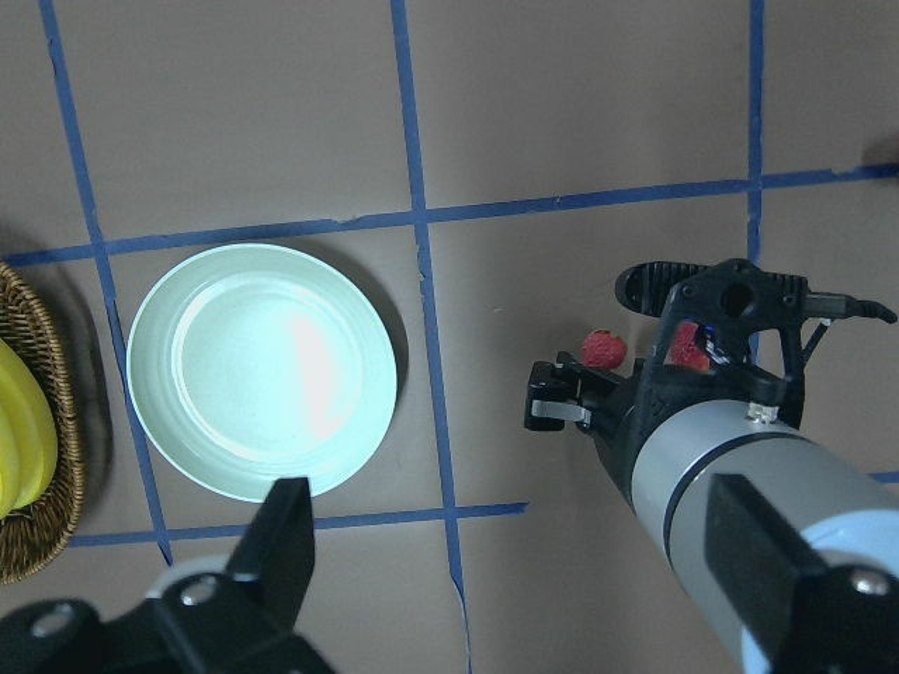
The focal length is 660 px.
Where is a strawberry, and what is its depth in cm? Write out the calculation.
Position in the image: (604, 350)
Edge pixels: (582, 349), (625, 349)
Apparent span = 625 - 582 = 43 px
Physical span ≈ 3.1 cm
Distance from the camera = focal length · physical span / apparent span = 660 · 3.1 / 43 = 47.6 cm
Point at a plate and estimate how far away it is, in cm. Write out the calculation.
Position in the image: (260, 358)
Edge pixels: (129, 384), (394, 357)
Apparent span = √((394 - 129)² + (384 - 357)²) = 266 px
Physical span ≈ 19.7 cm
Distance from the camera = focal length · physical span / apparent span = 660 · 19.7 / 266 = 48.9 cm
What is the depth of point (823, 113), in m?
0.453
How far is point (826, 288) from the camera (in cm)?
48.2
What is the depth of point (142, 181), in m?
0.471
